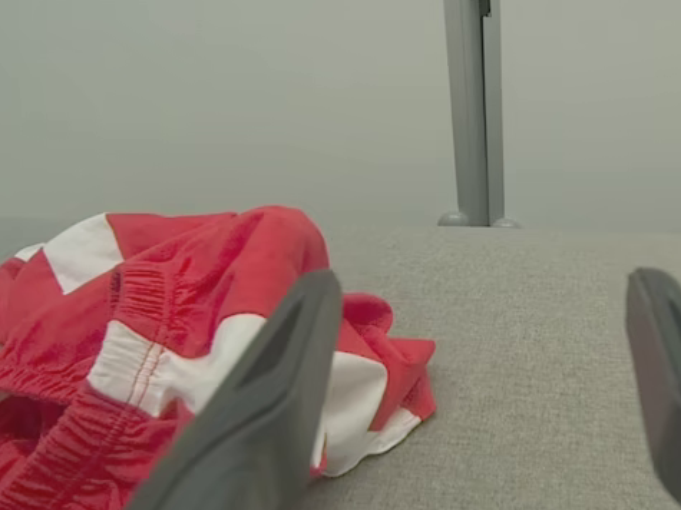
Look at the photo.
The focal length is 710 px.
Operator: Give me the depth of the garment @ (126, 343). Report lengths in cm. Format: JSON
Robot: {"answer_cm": 23.7}
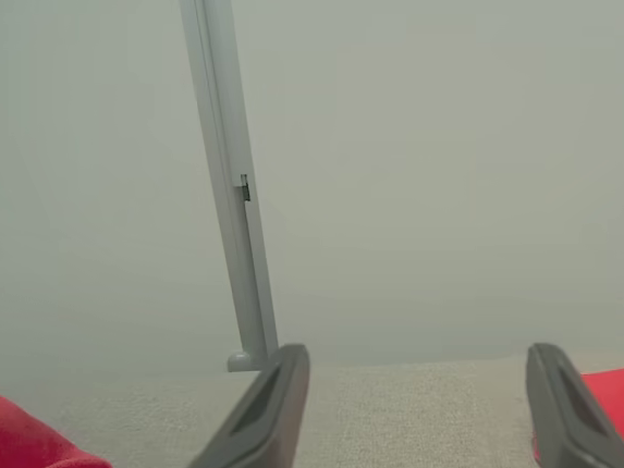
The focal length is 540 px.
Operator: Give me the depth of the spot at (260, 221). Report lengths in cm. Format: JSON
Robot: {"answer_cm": 76.6}
